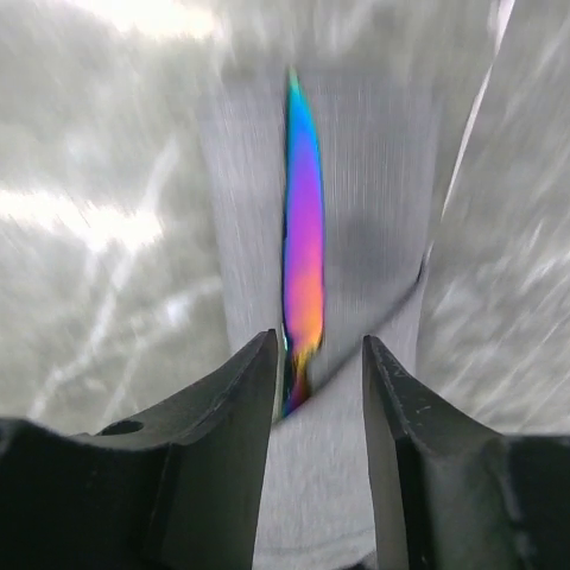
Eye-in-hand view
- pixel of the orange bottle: orange bottle not found
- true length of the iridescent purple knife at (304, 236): 13.9 cm
